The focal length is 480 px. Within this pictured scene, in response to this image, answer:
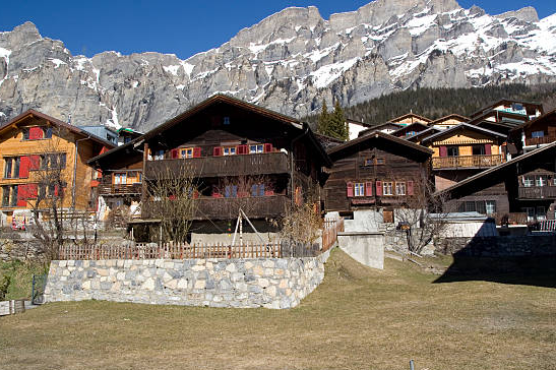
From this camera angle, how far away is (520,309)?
48.7 feet

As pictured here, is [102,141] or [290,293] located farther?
[102,141]

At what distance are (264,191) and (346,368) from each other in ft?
69.7

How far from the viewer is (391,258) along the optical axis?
29.7 m

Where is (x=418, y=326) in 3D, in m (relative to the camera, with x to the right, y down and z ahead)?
(4.00, 4.05, 13.42)

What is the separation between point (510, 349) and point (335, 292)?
1044 centimetres

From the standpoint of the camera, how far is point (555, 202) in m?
40.1

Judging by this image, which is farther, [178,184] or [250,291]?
[178,184]

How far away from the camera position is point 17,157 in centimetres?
4573

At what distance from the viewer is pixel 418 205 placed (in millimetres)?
36506

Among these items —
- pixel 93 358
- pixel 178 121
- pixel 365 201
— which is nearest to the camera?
pixel 93 358

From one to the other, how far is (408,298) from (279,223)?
1182cm

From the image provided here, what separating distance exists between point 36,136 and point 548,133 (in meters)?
55.3

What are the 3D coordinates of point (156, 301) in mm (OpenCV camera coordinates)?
(-4947, 4727, 19366)

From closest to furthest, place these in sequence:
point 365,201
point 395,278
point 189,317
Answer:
1. point 189,317
2. point 395,278
3. point 365,201

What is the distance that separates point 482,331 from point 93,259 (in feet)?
52.3

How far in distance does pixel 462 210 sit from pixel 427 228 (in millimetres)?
10415

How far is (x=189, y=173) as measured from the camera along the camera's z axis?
30.1 meters

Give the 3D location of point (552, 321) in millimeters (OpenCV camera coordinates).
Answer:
(7518, 3745, 12794)

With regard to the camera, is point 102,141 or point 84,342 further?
point 102,141

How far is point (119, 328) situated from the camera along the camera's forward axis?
15.8m

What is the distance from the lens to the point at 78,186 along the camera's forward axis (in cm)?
4510

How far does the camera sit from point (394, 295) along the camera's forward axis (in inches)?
776
